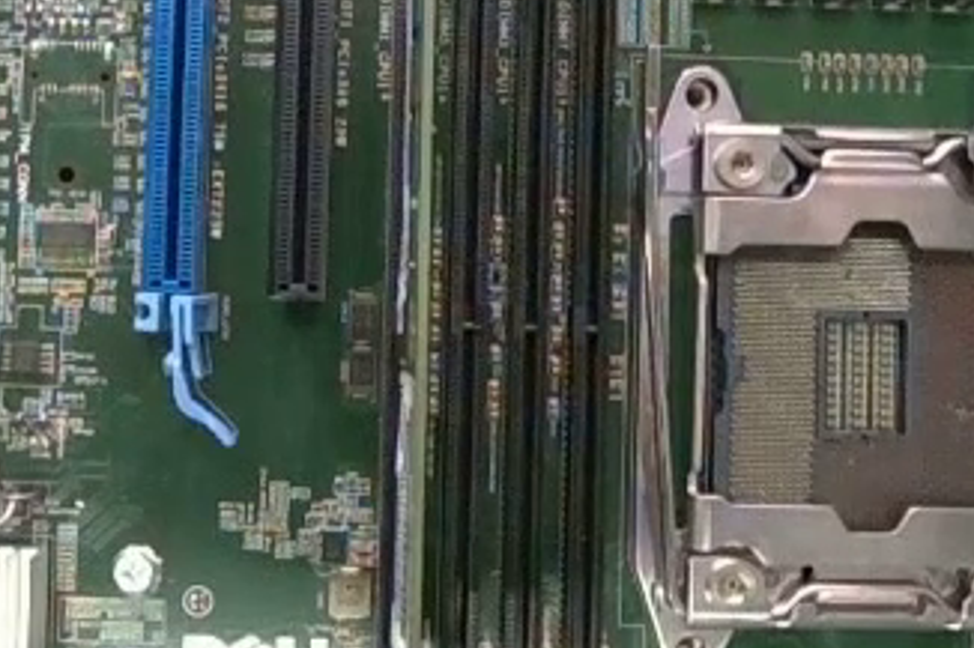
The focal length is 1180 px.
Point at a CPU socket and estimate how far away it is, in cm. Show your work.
Position in the image: (870, 452)
Edges: (873, 628), (881, 129)
Size in the image = √((881 − 873)² + (628 − 129)²) = 499 px
True size ≈ 8.5 cm
Distance from the camera = focal length × true size / size in the image = 1180 × 8.5 / 499 = 20.1 cm
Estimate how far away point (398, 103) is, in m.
0.203
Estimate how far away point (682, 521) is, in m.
0.200
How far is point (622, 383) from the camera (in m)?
0.201
